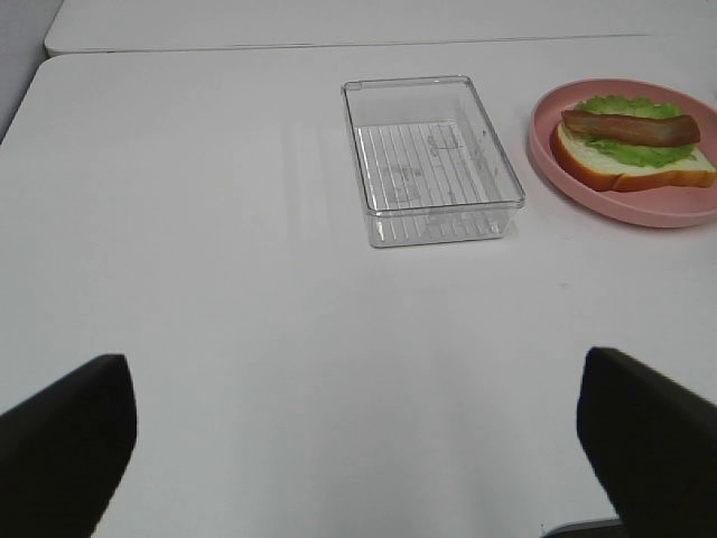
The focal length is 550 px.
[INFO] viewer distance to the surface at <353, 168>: 0.55 meters
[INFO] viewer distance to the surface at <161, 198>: 0.51 meters
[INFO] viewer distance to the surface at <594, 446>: 0.12 meters
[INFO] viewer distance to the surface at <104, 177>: 0.53 meters
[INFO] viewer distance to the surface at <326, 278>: 0.46 meters
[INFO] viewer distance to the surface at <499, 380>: 0.40 meters
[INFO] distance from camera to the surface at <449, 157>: 0.56 meters
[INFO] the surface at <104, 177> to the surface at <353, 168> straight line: 0.24 meters
